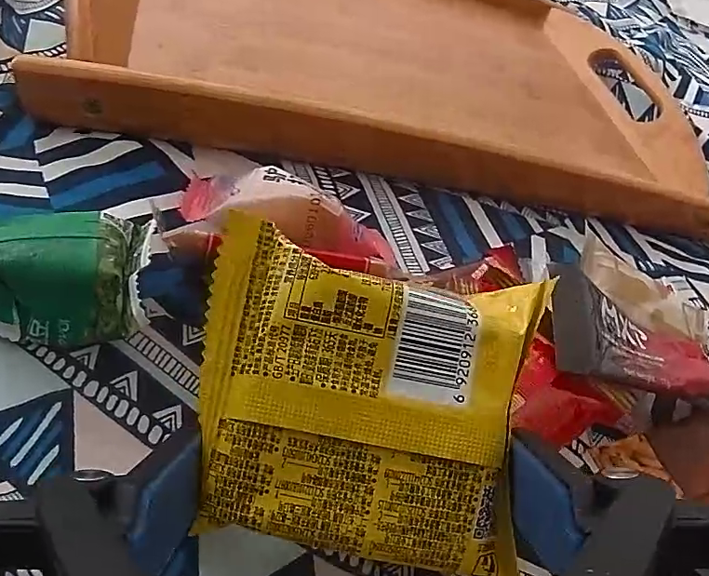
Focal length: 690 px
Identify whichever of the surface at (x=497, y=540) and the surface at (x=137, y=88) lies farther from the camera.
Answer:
surface at (x=137, y=88)
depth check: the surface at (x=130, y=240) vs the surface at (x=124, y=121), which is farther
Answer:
surface at (x=124, y=121)
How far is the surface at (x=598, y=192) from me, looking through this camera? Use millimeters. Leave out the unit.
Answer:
319
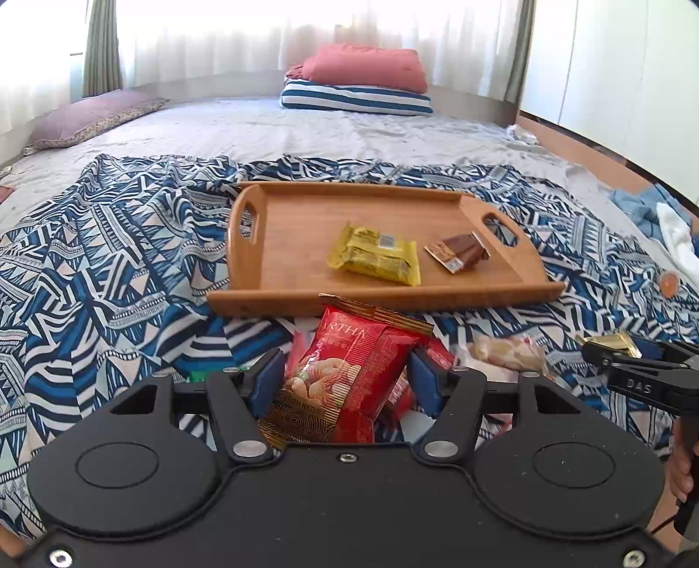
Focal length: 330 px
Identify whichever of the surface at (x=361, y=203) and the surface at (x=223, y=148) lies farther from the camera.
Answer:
surface at (x=223, y=148)
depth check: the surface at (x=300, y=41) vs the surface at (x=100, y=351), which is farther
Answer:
surface at (x=300, y=41)
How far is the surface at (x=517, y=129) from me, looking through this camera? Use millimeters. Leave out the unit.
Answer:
1175
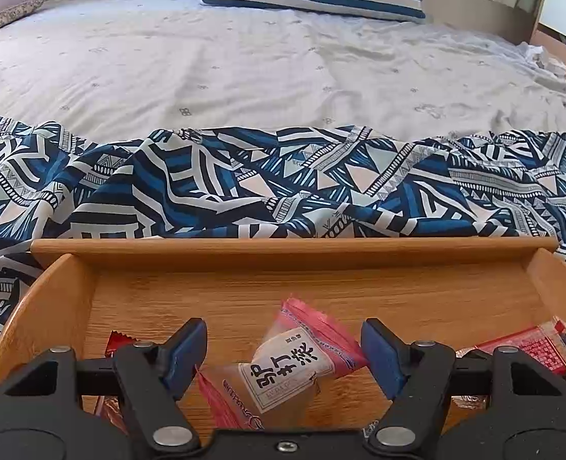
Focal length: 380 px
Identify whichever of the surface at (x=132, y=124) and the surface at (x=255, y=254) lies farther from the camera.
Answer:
surface at (x=132, y=124)
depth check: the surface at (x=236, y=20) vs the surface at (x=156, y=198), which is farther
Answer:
surface at (x=236, y=20)
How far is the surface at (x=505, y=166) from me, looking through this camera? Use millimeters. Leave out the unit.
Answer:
369
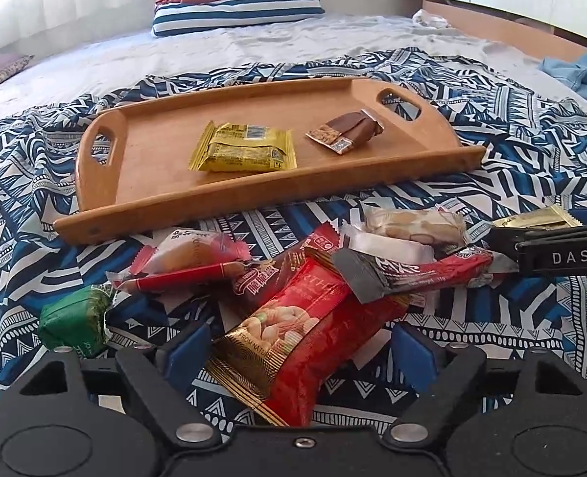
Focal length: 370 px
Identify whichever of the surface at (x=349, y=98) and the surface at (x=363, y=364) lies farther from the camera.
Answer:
surface at (x=349, y=98)
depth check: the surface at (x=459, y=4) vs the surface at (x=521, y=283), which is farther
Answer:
surface at (x=459, y=4)
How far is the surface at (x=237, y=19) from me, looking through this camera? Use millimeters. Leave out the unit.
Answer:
1106
